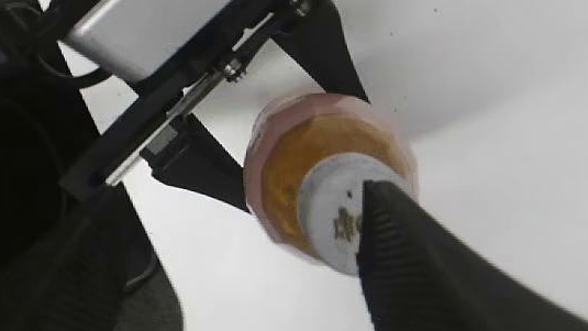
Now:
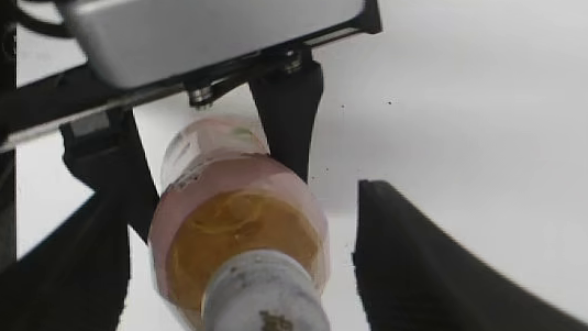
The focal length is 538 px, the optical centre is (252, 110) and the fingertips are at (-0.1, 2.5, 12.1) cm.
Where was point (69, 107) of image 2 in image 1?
[139, 132]
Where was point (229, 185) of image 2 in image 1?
[287, 125]
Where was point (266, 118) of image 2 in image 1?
[305, 63]
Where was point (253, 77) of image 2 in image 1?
[272, 34]
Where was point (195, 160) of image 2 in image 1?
[260, 126]
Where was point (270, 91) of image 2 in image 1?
[296, 39]
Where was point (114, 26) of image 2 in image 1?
[111, 33]
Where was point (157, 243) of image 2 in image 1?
[254, 202]
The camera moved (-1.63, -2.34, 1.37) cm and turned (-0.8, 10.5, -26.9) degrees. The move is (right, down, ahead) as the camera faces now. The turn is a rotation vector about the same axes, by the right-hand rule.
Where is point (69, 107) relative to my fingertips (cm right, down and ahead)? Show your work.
Match in image 1: (139, 132)
Lens distortion: small
Corrected for the turn = (139, 132) rotated by (0.8, -10.5, 26.9) degrees = (39, 46)
Parallax in y = 46 - 107 = -61 px
Pixels from centre = 46 - 110 = -64 px
Depth = (focal length * move down - pixels from centre * move ahead) / parallax = (538 * (-2.34) - (-64) * 1.37) / (-61) = (-1258.92 - (-87.68)) / (-61) = -1171.24 / (-61) = 19.2 cm
Right of the camera = (x - centre x) * depth / focal length = (69 - 252) * 19.2 / 538 = -6.5 cm
Down from the camera = (y - centre y) * depth / focal length = (107 - 110) * 19.2 / 538 = -0.1 cm
Offset = (right, down, depth) - fingertips = (-6.5, -0.1, 19.2) - (-0.1, 2.5, 12.1) = (-6.4, -2.6, 7.1) cm
Between the fingers? no
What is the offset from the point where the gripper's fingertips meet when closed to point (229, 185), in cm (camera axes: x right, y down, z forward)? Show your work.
Match in image 1: (287, 125)
Lens distortion: small
Corrected for the turn = (287, 125) rotated by (0.8, -10.5, 26.9) degrees = (183, 109)
Parallax in y = 109 - 185 = -76 px
Pixels from centre = 109 - 110 = -1 px
Depth = (focal length * move down - pixels from centre * move ahead) / parallax = (538 * (-2.34) - (-1) * 1.37) / (-76) = (-1258.92 - (-1.37)) / (-76) = -1257.55 / (-76) = 16.5 cm
Right of the camera = (x - centre x) * depth / focal length = (229 - 252) * 16.5 / 538 = -0.7 cm
Down from the camera = (y - centre y) * depth / focal length = (185 - 110) * 16.5 / 538 = 2.3 cm
Offset = (right, down, depth) - fingertips = (-0.7, 2.3, 16.5) - (-0.1, 2.5, 12.1) = (-0.6, -0.2, 4.4) cm
Between the fingers? no
